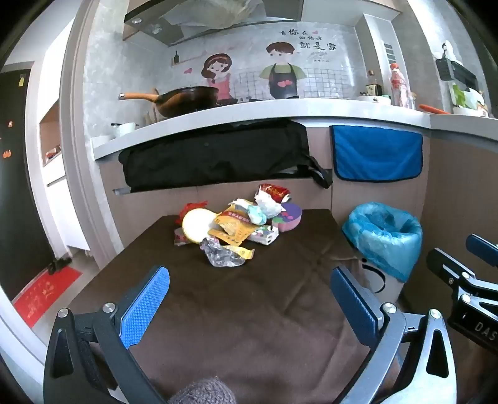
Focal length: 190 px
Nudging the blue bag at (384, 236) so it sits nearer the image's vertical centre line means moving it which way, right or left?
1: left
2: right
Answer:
1
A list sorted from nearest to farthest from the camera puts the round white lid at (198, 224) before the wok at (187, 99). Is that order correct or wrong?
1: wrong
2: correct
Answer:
2
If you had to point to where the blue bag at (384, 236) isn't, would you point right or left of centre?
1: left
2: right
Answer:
1
